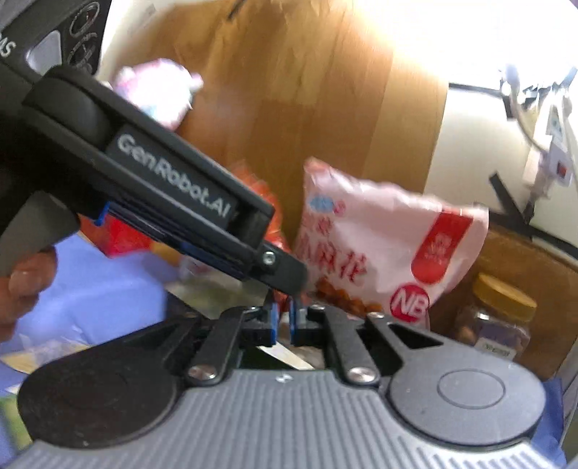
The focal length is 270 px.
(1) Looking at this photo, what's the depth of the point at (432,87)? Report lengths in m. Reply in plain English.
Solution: Estimated at 0.292 m.
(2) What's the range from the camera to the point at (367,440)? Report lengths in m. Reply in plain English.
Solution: It's roughly 0.033 m from the lens.
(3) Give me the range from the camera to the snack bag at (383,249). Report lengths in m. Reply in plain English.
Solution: It's about 0.277 m away.
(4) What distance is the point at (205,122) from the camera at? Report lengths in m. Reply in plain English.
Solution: The point at (205,122) sits about 0.435 m away.
